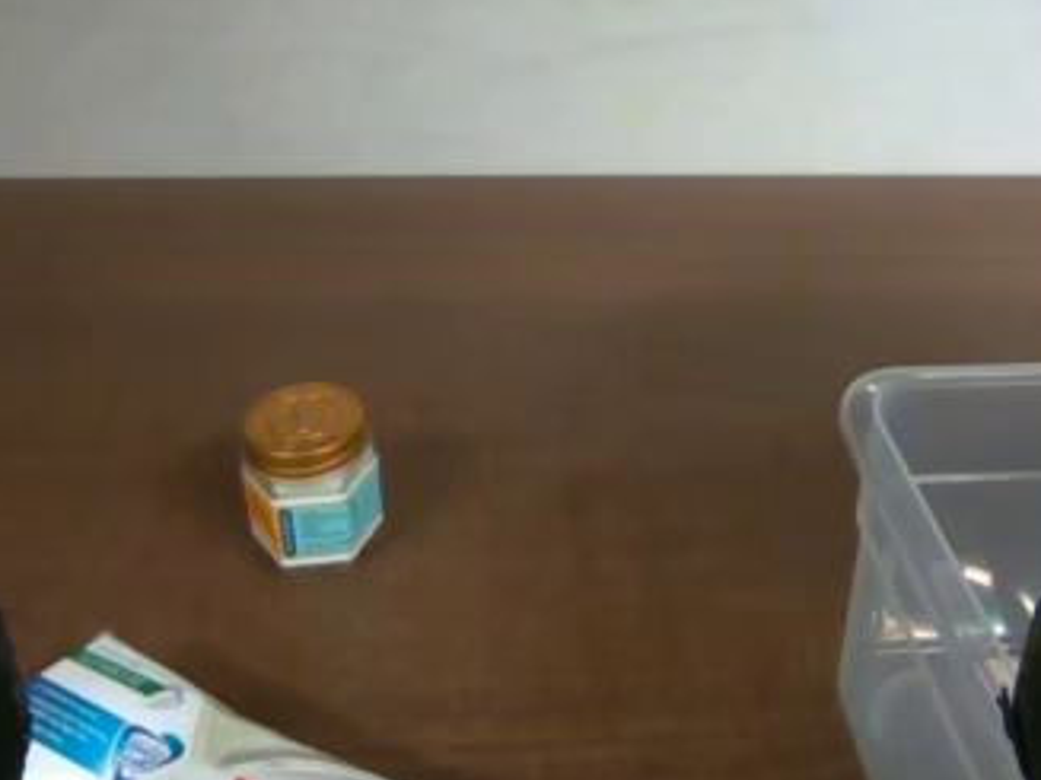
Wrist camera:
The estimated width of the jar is 4.2cm.
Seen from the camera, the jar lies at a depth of 32.4cm.
